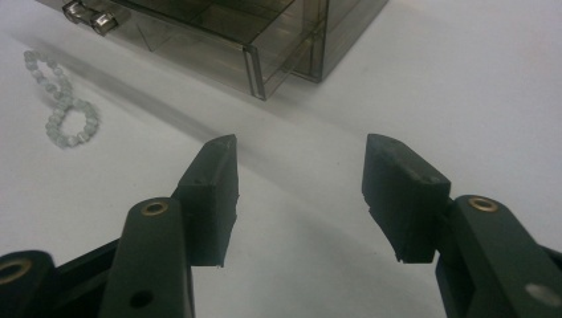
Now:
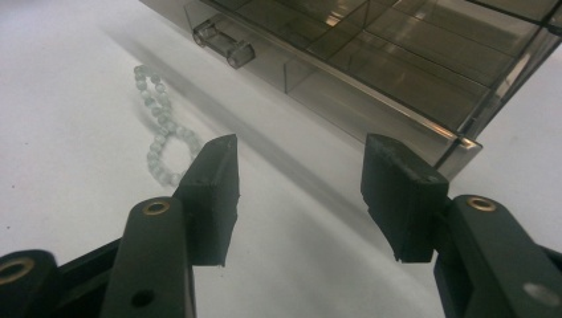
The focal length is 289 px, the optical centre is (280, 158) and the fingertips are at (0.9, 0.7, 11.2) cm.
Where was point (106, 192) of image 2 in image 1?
[9, 162]
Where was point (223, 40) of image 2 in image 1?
[90, 13]
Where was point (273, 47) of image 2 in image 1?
[132, 14]
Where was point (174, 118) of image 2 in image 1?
[73, 95]
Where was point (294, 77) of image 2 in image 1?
[157, 37]
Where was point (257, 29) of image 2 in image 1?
[116, 1]
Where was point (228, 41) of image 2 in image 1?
[93, 13]
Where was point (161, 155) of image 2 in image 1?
[60, 126]
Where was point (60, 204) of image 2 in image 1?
out of view
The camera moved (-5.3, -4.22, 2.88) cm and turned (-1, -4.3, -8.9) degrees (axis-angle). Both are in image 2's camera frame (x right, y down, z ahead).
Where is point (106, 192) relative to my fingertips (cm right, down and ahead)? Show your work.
In image 1: (9, 162)
Lens distortion: small
Without the rotation = (9, 162) rotated by (1, 4.3, 8.9) degrees = (50, 119)
Disparity in y = 119 - 192 = -73 px
Pixels from centre = 119 - 158 = -39 px
Depth = (focal length * move down - pixels from centre * move ahead) / disparity = (289 * (-4.22) - (-39) * 2.88) / (-73) = (-1219.58 - (-112.32)) / (-73) = -1107.26 / (-73) = 15.2 cm
Right of the camera = (x - centre x) * depth / focal length = (106 - 280) * 15.2 / 289 = -9.2 cm
Down from the camera = (y - centre y) * depth / focal length = (192 - 158) * 15.2 / 289 = 1.8 cm
Offset = (right, down, depth) - fingertips = (-9.2, 1.8, 15.2) - (0.9, 0.7, 11.2) = (-10.1, 1.1, 4.0) cm
If I closed now, would that point be between the fingertips? no
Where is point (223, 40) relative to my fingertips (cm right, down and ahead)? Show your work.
In image 1: (90, 13)
Lens distortion: small
Without the rotation = (90, 13) rotated by (1, 4.3, 8.9) degrees = (142, -12)
Disparity in x = 142 - 223 = -81 px
Pixels from centre = 142 - 280 = -138 px
Depth = (focal length * move right - pixels from centre * move ahead) / disparity = (289 * (-5.3) - (-138) * 2.88) / (-81) = (-1531.7 - (-397.44)) / (-81) = -1134.26 / (-81) = 14.0 cm
Right of the camera = (x - centre x) * depth / focal length = (223 - 280) * 14.0 / 289 = -2.8 cm
Down from the camera = (y - centre y) * depth / focal length = (40 - 158) * 14.0 / 289 = -5.7 cm
Offset = (right, down, depth) - fingertips = (-2.8, -5.7, 14.0) - (0.9, 0.7, 11.2) = (-3.7, -6.4, 2.8) cm
If I closed now, would that point be between the fingertips? no
